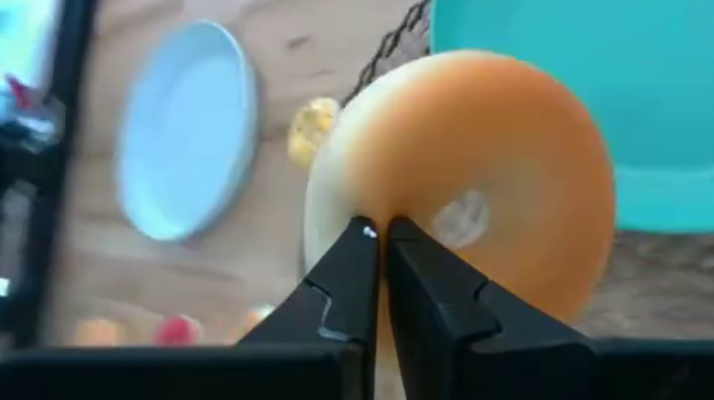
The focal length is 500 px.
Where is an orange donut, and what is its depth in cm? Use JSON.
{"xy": [465, 148], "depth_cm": 11.1}
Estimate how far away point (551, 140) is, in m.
0.113
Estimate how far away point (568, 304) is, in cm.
11.8
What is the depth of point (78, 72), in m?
0.606
